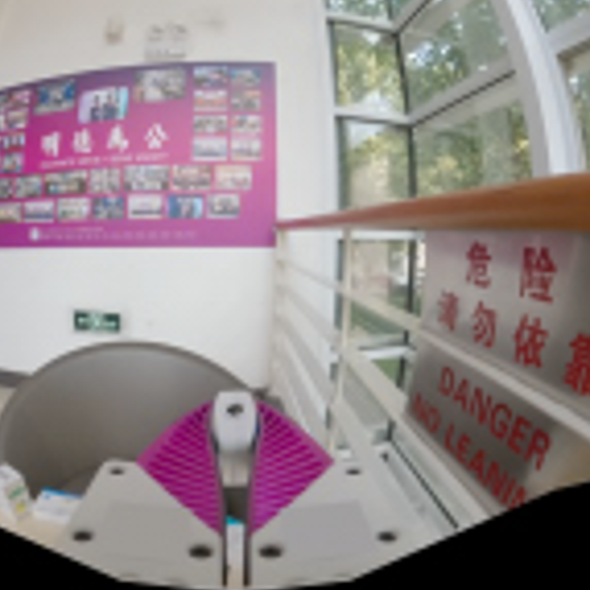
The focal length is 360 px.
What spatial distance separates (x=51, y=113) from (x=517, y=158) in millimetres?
2693

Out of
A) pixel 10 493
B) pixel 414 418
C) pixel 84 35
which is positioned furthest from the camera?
pixel 84 35

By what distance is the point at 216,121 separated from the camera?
1925mm

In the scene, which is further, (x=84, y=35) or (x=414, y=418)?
(x=84, y=35)

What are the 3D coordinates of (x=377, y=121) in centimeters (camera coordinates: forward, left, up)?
(221.2, -60.0, 114.9)

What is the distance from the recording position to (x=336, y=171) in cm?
211.6

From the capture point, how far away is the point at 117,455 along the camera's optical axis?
93.5 cm

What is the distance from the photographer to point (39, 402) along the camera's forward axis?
2.674ft

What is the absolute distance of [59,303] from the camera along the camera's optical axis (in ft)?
6.493

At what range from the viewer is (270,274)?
216.3 cm

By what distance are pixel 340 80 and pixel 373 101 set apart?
268 mm

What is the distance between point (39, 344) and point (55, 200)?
1.004 m

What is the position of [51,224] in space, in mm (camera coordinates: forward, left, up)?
(1870, 1518, 427)

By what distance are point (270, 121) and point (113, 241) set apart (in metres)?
1.200

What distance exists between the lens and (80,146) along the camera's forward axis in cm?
179.7

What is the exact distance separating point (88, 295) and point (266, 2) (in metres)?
2.291

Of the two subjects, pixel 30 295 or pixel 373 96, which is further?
pixel 373 96

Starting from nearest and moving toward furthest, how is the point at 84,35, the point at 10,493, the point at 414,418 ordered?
the point at 10,493, the point at 414,418, the point at 84,35

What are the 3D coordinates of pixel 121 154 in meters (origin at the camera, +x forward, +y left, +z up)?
(1.862, 1.016, 0.838)

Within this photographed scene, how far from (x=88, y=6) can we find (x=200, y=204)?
5.678 feet

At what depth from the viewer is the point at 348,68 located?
6.951 ft

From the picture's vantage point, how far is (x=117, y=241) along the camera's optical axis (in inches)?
77.52

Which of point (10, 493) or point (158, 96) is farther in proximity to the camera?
point (158, 96)
